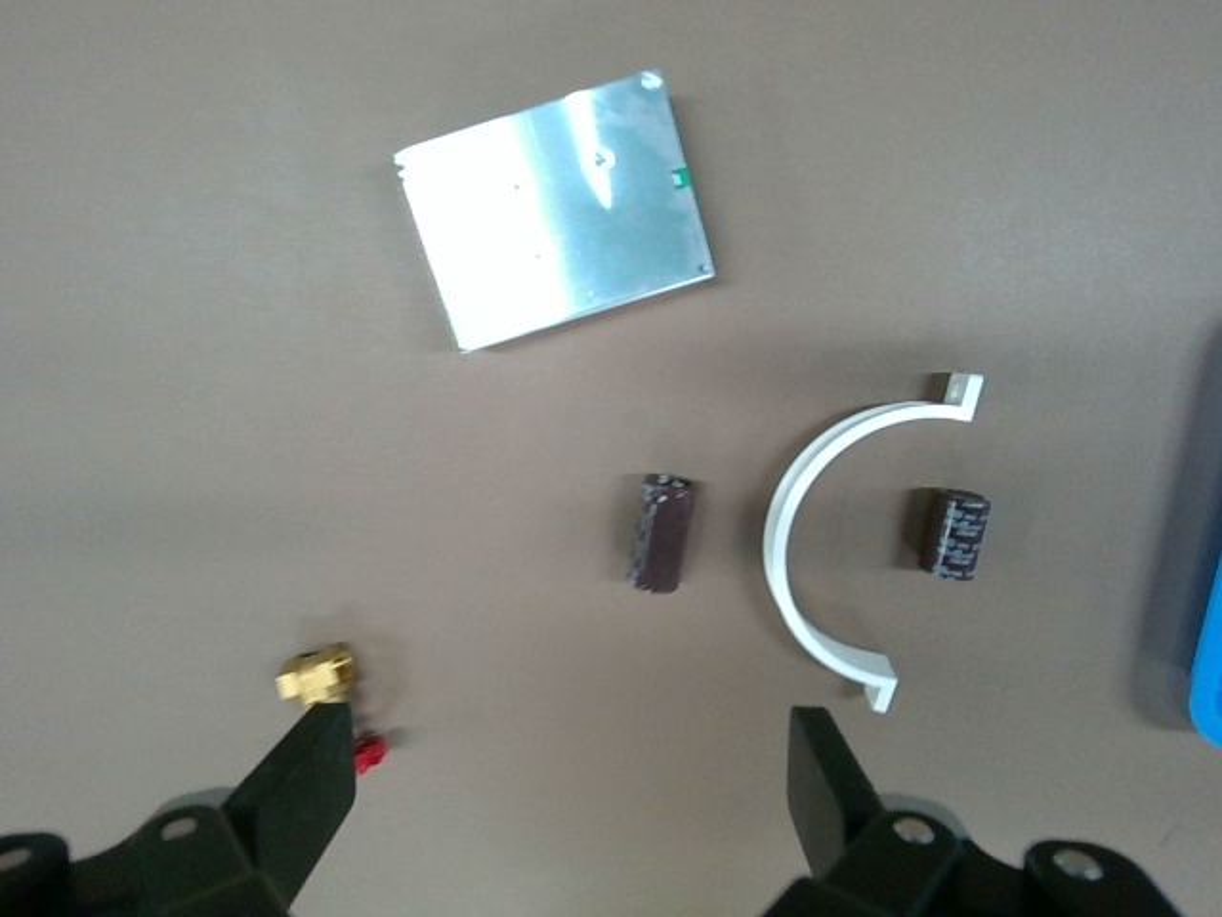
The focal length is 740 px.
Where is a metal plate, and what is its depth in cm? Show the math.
Position in the image: (554, 211)
Edge pixels: (427, 251), (686, 171)
Size in the image = sqrt((686 - 427)^2 + (251 - 171)^2) = 271 px
Physical size: about 12.9 cm
Distance from the camera = focal length * physical size / size in the image = 740 * 12.9 / 271 = 35.2 cm
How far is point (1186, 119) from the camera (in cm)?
38.3
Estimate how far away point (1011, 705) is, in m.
0.457
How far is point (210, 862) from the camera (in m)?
0.097
